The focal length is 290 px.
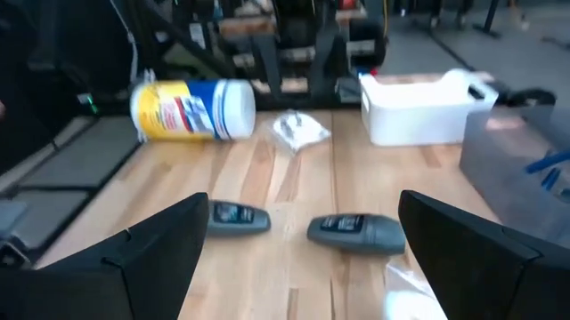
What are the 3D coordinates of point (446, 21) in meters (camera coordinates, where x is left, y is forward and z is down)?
(-2.178, 3.831, -1.820)

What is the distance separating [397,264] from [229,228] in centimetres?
19.6

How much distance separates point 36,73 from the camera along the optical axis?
628mm

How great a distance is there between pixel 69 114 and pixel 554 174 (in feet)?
3.155

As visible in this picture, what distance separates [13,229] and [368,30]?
49.8cm

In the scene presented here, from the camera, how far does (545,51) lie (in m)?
2.929

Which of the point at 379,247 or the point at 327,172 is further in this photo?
the point at 327,172

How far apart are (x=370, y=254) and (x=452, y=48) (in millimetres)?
3700

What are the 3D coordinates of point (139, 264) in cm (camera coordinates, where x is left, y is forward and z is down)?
(3.1, 6.3, 2.3)

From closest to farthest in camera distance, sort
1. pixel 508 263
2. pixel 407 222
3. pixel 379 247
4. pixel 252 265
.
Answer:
pixel 508 263, pixel 407 222, pixel 379 247, pixel 252 265

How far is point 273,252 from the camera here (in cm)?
34.4

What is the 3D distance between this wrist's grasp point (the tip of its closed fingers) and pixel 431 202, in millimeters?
41

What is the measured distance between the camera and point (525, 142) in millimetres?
429

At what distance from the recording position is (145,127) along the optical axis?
538 millimetres

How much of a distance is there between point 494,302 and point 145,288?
0.265ft

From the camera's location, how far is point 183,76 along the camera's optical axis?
24.33 inches

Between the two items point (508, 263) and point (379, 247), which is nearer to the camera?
point (508, 263)

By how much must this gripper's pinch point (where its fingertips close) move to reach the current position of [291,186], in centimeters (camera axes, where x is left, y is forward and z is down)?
(-0.2, 32.8, 2.4)

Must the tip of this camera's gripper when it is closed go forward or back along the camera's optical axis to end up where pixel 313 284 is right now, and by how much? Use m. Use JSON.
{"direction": "forward", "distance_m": 0.198}

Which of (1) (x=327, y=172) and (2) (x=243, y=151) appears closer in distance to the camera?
(1) (x=327, y=172)

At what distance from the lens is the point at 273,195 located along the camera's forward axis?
42.3 cm

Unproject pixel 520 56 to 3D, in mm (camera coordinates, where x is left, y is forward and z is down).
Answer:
(-2377, 2873, -1018)

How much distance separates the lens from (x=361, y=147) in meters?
0.504

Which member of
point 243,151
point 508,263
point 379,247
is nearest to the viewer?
point 508,263

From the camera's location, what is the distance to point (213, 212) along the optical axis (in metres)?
0.352

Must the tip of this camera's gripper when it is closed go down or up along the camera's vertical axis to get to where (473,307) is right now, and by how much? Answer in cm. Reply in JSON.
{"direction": "down", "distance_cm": 2.0}

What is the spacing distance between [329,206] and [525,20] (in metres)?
4.814
